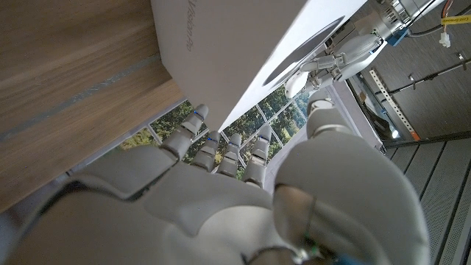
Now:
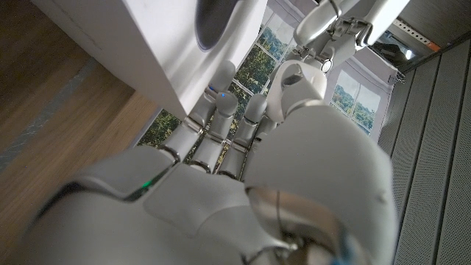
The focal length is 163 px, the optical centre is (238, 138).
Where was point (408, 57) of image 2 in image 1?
[394, 136]
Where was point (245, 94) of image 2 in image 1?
[258, 114]
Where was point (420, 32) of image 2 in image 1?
[408, 120]
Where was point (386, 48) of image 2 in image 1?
[379, 121]
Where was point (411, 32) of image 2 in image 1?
[402, 117]
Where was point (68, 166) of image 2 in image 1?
[106, 117]
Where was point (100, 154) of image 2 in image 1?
[129, 117]
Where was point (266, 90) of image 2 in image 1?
[276, 118]
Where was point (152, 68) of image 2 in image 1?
[237, 89]
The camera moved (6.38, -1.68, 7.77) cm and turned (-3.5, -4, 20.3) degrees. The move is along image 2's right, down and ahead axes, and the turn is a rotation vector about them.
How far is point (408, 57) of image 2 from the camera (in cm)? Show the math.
Match in image 1: (394, 136)
Lens distortion: small, but non-square pixels can throw off triangulation
Estimated depth ≈ 166.9 cm
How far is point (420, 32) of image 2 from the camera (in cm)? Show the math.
Match in image 1: (408, 120)
Lens distortion: small, but non-square pixels can throw off triangulation
Estimated depth ≈ 143.8 cm
